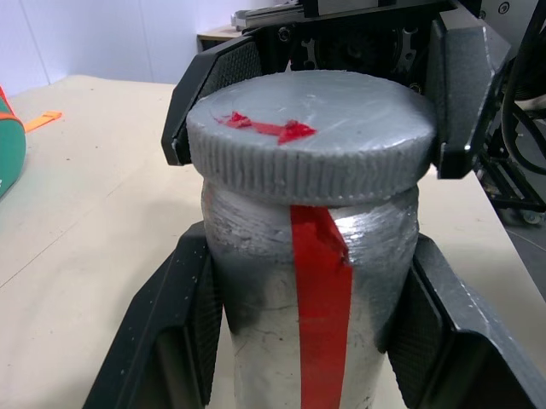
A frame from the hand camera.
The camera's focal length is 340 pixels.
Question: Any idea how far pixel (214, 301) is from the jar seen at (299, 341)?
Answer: Around 2.0 cm, point to point.

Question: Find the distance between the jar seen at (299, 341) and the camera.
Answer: Roughly 6.8 cm.

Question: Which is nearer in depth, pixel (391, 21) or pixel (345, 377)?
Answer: Pixel (345, 377) is closest.

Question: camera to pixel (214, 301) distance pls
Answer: 7.4 cm, roughly.

